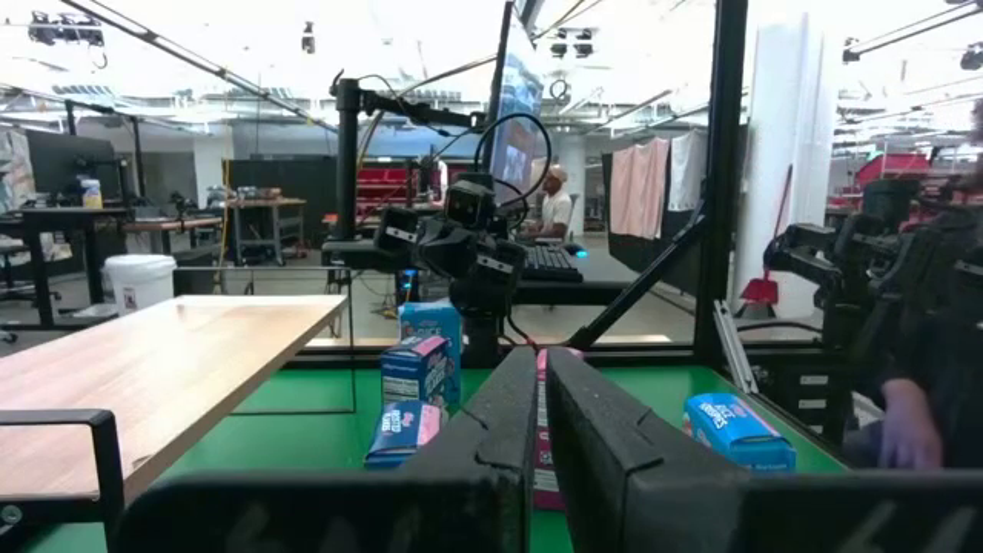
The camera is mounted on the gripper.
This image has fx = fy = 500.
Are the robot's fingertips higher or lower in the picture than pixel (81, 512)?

Higher

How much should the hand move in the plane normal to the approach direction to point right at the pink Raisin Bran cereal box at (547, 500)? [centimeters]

Right by 3.2 cm, down by 25.6 cm

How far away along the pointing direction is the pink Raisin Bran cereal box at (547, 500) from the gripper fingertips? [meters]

Around 0.229 m

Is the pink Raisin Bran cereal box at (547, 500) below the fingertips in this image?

Yes

